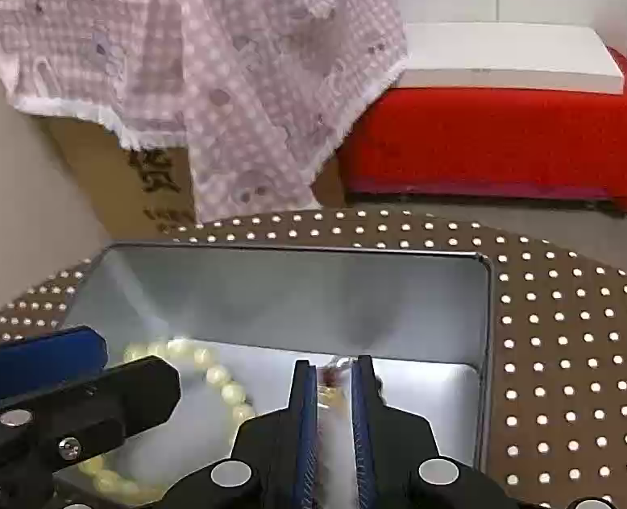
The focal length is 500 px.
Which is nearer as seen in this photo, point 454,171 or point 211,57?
point 211,57

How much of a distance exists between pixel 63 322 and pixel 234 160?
1.831 feet

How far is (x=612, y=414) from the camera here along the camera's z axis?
6.36 inches

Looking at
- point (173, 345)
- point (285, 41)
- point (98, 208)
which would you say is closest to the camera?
point (173, 345)

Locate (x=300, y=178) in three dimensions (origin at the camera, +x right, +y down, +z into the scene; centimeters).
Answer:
(-2.0, -11.5, 75.2)

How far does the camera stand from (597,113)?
0.92m

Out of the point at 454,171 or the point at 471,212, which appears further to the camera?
the point at 471,212

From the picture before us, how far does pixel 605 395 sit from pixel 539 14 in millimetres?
1291

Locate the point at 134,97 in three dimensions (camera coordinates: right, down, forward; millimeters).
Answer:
(-256, -224, 658)

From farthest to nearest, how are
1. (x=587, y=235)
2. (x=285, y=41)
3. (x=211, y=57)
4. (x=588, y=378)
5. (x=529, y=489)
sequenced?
(x=587, y=235)
(x=285, y=41)
(x=211, y=57)
(x=588, y=378)
(x=529, y=489)

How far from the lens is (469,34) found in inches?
44.80

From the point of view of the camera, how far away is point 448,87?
3.403 feet

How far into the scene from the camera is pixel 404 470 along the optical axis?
0.08 m

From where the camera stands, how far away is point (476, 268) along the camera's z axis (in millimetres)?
144

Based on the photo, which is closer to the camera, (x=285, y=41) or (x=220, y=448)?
(x=220, y=448)

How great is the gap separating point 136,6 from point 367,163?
0.72 metres

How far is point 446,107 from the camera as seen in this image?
1.02 meters

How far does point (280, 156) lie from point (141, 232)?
448mm

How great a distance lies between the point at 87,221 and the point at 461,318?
1008 mm

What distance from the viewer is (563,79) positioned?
95.0 cm

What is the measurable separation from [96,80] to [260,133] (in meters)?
0.29

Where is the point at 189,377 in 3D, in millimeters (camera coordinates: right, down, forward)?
(-54, 53, 207)

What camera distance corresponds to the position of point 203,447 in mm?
183
